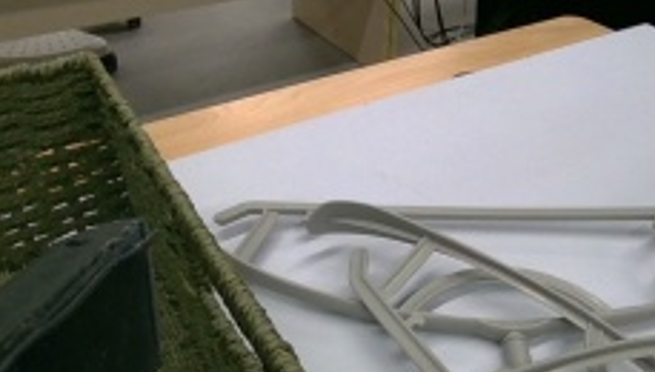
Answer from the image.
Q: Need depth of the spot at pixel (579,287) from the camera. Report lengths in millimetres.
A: 356mm.
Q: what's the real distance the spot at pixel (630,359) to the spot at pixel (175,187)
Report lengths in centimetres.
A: 23cm.
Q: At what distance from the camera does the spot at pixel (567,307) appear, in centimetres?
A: 32cm.
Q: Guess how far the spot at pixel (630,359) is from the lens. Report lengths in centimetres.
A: 30cm.
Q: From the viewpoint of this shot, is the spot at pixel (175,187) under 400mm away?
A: Yes.
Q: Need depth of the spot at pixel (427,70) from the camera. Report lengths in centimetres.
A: 64cm.
